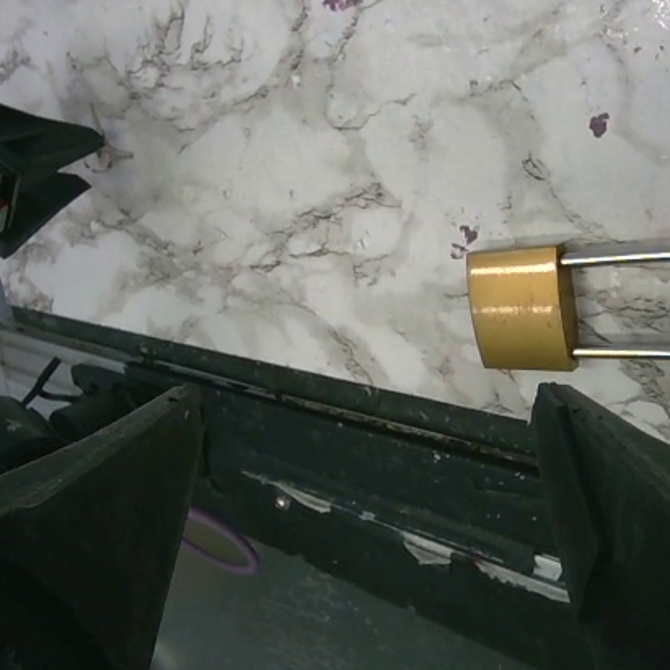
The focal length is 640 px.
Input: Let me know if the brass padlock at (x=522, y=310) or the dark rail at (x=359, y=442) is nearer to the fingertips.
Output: brass padlock
